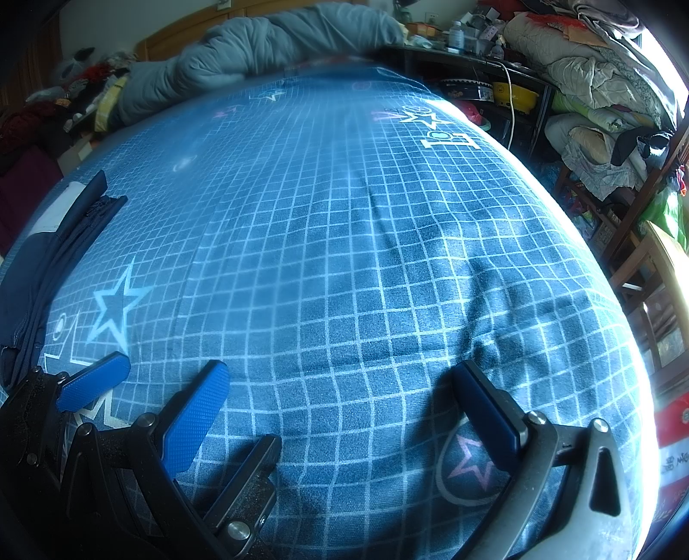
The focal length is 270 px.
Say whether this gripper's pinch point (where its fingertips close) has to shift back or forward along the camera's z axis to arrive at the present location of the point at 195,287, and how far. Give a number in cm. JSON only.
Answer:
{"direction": "forward", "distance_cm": 2.7}

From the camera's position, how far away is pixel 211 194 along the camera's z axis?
8.94 inches

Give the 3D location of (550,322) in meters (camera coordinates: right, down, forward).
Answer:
(0.109, 0.012, 0.096)

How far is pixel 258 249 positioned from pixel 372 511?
156mm

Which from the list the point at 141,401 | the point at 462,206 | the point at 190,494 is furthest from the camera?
the point at 462,206

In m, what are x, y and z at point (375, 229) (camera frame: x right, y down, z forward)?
(0.030, -0.041, 0.156)

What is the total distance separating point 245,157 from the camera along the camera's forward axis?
0.267 meters

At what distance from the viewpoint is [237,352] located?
0.411ft

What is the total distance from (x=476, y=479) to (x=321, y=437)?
0.217 feet

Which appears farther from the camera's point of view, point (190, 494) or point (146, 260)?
point (146, 260)

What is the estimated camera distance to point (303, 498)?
82mm

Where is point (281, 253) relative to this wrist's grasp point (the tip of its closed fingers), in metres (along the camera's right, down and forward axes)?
(-0.028, -0.063, 0.030)

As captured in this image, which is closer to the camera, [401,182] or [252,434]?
[252,434]

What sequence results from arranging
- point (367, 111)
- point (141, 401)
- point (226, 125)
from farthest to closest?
point (226, 125) > point (367, 111) > point (141, 401)

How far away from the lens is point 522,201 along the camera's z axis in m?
0.148

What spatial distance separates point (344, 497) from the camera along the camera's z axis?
80 mm

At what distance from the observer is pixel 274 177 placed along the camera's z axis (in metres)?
0.220

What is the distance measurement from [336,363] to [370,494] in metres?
0.058

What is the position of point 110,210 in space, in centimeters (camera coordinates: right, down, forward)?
(-30.8, -12.5, 27.6)

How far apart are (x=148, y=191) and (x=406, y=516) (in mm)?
409

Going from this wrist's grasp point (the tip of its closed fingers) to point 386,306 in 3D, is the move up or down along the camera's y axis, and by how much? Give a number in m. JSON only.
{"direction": "up", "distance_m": 0.032}

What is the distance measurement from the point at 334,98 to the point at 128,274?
42.5 cm

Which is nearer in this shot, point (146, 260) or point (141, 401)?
point (141, 401)

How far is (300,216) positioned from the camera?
178 mm

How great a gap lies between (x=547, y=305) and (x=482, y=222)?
6.7 centimetres

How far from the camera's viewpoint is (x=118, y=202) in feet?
0.943

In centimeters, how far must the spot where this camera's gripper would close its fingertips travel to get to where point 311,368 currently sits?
1.8
